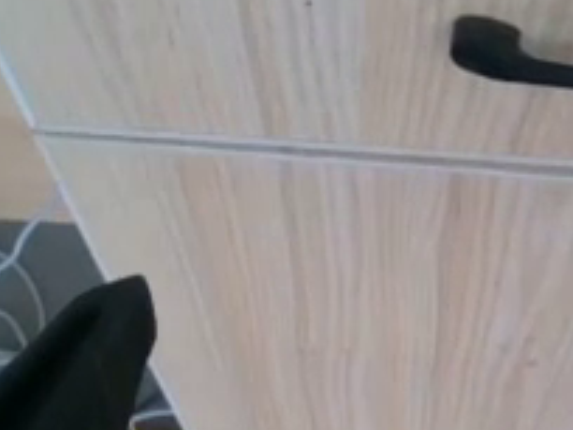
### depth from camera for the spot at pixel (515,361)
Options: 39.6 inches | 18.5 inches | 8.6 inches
18.5 inches

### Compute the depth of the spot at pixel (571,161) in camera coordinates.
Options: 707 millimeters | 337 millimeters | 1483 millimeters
337 millimeters

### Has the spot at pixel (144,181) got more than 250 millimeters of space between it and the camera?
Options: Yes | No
Yes

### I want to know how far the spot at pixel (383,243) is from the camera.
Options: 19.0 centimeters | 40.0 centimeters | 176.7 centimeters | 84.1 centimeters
40.0 centimeters

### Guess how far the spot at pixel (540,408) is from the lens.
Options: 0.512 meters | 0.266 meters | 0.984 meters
0.512 meters

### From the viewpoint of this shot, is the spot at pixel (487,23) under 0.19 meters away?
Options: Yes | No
No

